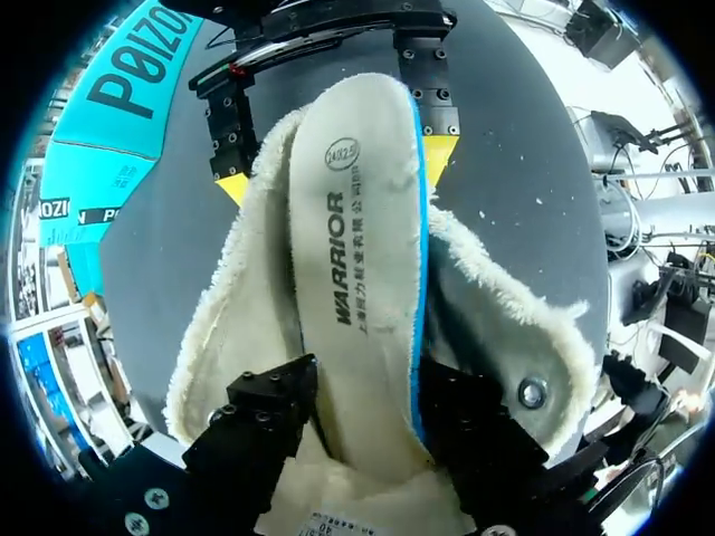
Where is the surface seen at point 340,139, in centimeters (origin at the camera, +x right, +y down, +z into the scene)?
(-0.9, -5.0, 7.7)

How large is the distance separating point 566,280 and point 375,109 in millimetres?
154

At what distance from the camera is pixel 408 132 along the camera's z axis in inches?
2.37

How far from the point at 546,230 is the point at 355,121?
129 millimetres

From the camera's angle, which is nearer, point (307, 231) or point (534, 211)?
point (307, 231)

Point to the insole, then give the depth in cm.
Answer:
(358,222), 7.7 cm

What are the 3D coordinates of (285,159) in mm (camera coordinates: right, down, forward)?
(-34, -50, 90)

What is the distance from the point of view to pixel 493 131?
11.2 centimetres

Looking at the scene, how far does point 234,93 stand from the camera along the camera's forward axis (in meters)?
0.078

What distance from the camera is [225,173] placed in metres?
0.096

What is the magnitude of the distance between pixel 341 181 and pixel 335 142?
0.017 m

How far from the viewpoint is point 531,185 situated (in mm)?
113

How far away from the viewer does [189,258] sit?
157 mm

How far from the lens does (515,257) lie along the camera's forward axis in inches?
4.75

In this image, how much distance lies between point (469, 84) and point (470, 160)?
0.063 meters

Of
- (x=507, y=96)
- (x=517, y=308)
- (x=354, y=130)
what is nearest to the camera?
(x=517, y=308)

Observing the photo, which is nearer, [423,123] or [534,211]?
[423,123]

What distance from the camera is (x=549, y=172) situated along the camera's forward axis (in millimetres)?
109
